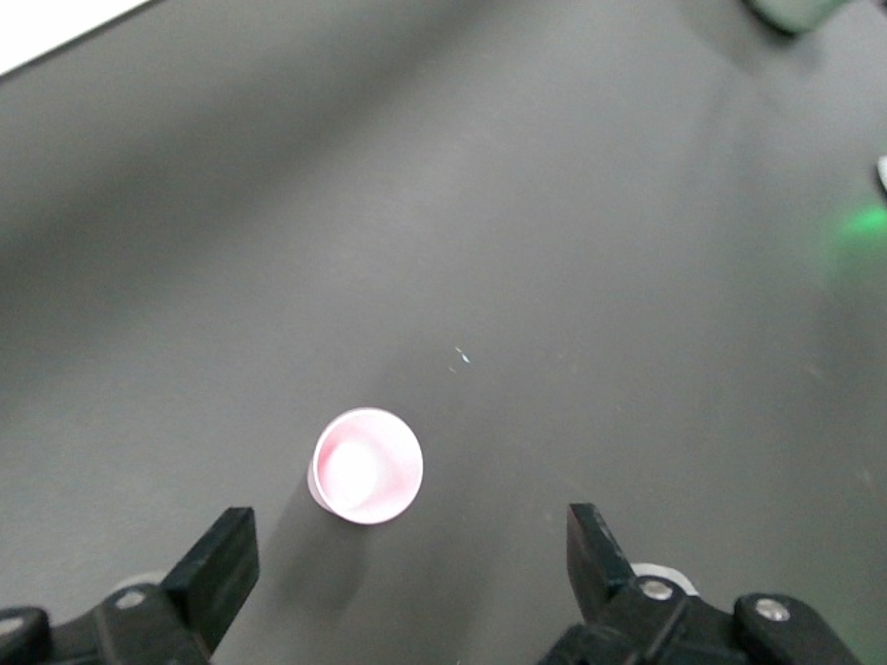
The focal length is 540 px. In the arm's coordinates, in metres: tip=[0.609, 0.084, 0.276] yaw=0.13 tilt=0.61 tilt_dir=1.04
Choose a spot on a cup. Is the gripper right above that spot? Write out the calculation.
Cup: at (365, 467)
Spot straight below the gripper: (292, 549)
Error right in the picture ≈ 0.044 m
Error up in the picture ≈ 0.058 m
Picture right, in the arm's axes = (cos(yaw), sin(yaw)) = (cos(0.13), sin(0.13)) = (0.992, 0.130)
Picture up, in the arm's axes = (-sin(yaw), cos(yaw)) = (-0.130, 0.992)
Move = error right × picture right + error up × picture up = 0.044 × (0.992, 0.130) + 0.058 × (-0.130, 0.992) = (0.036, 0.063) m
New position = tip + move = (0.609, 0.084) + (0.036, 0.063) = (0.645, 0.147) m
Distance to move = √(0.036² + 0.063²) = 0.073 m
Lined up (within 0.02 m)? 0.073 ≥ 0.02, so no
